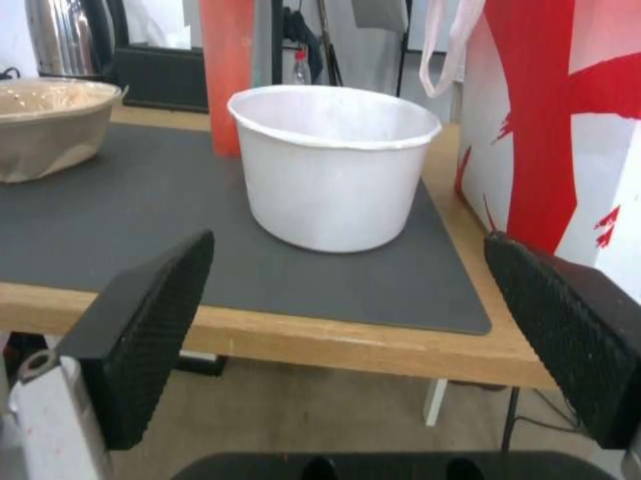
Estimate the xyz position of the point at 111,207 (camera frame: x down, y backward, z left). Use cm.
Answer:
(-2.8, -37.7, 24.7)

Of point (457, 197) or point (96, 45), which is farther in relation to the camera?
point (96, 45)

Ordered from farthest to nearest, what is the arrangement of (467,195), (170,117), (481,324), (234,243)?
1. (170,117)
2. (467,195)
3. (234,243)
4. (481,324)

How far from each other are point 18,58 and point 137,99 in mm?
429

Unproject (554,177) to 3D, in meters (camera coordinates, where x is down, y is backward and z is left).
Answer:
(-0.034, -0.239, -0.172)

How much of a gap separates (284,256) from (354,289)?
77 millimetres

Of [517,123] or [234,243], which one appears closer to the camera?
[517,123]

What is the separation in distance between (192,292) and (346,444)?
45.64 inches

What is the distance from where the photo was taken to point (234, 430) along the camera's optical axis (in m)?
1.135

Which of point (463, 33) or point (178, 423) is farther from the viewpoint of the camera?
point (178, 423)

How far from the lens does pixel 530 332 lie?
0.097m

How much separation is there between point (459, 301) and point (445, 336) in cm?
4.3

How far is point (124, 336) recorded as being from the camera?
0.072 metres

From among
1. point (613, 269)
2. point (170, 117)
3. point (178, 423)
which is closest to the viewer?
point (613, 269)

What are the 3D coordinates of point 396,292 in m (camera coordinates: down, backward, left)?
(0.035, -0.288, -0.066)

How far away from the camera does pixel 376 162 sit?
279 mm

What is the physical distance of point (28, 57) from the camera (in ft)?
2.802

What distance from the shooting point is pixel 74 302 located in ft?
0.836

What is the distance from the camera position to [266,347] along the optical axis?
0.821ft

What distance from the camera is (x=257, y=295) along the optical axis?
27.6 centimetres

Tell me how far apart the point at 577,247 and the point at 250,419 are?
1.148m

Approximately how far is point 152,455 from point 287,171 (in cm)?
107.4

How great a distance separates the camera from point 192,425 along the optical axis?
3.718 ft
